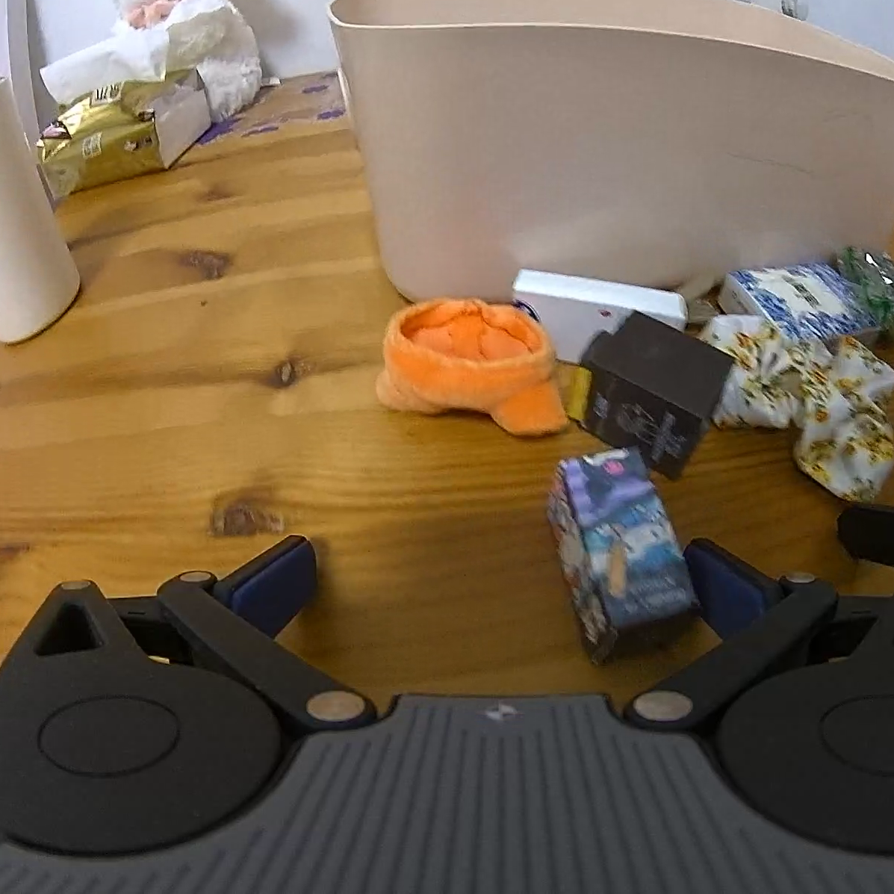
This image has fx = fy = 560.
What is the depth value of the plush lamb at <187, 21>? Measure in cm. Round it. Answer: 33 cm.
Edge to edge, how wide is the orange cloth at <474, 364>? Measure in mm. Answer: 56 mm.
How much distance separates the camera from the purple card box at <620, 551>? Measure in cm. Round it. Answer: 13 cm.
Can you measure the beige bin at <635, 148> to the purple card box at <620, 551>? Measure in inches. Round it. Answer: 5 in.
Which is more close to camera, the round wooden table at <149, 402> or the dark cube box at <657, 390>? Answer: The dark cube box.
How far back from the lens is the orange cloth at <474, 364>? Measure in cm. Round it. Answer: 17 cm.
